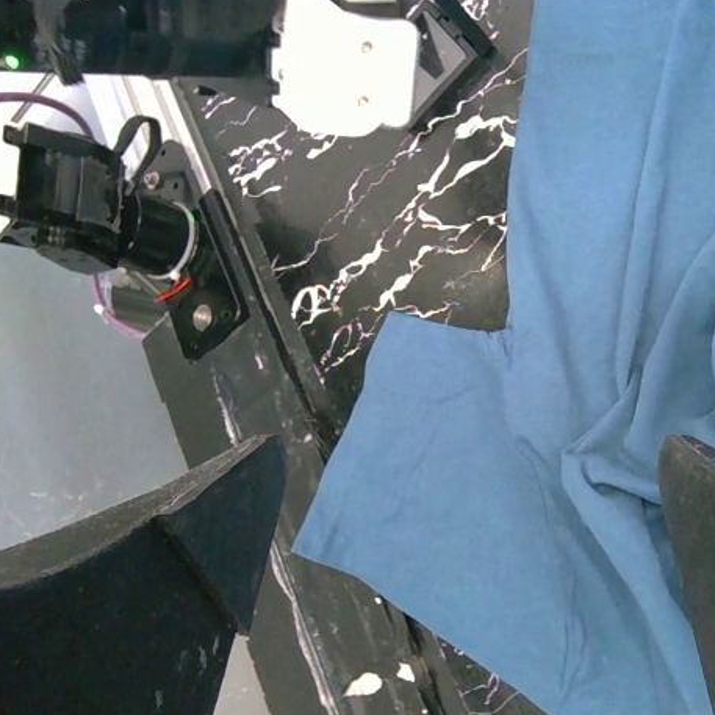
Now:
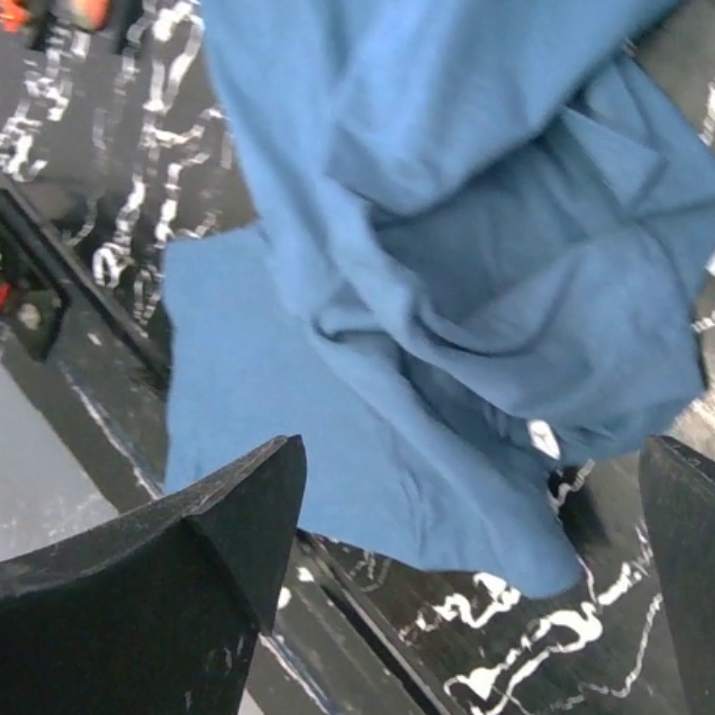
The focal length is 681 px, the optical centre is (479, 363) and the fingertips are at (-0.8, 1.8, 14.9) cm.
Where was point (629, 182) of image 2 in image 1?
out of view
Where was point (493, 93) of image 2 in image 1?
out of view
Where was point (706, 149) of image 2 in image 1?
out of view
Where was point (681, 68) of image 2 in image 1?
out of view
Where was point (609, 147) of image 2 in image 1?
out of view
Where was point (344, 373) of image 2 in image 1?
[597, 525]
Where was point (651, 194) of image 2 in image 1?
out of view
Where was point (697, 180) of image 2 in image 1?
out of view
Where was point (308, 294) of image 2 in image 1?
[544, 423]
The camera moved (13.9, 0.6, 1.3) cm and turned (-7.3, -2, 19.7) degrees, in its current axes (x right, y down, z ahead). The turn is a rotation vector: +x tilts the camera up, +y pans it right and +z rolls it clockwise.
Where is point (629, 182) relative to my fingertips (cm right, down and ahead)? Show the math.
Same point in image 1: out of view, so can't triangulate
Depth by eye: about 26.0 cm
Right of the camera = (x - centre x) * depth / focal length = (629 - 479) * 26.0 / 681 = 5.7 cm
Down from the camera = (y - centre y) * depth / focal length = (182 - 363) * 26.0 / 681 = -6.9 cm
Offset = (right, down, depth) - fingertips = (5.7, -6.9, 26.0) - (-0.8, 1.8, 14.9) = (6.5, -8.7, 11.1) cm
Between the fingers? no
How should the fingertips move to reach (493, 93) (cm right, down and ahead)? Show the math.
Same point in image 1: out of view, so can't triangulate
Depth by eye: about 24.2 cm
Right of the camera = (x - centre x) * depth / focal length = (493 - 479) * 24.2 / 681 = 0.5 cm
Down from the camera = (y - centre y) * depth / focal length = (93 - 363) * 24.2 / 681 = -9.6 cm
Offset = (right, down, depth) - fingertips = (0.5, -9.6, 24.2) - (-0.8, 1.8, 14.9) = (1.3, -11.4, 9.3) cm
Between the fingers? no
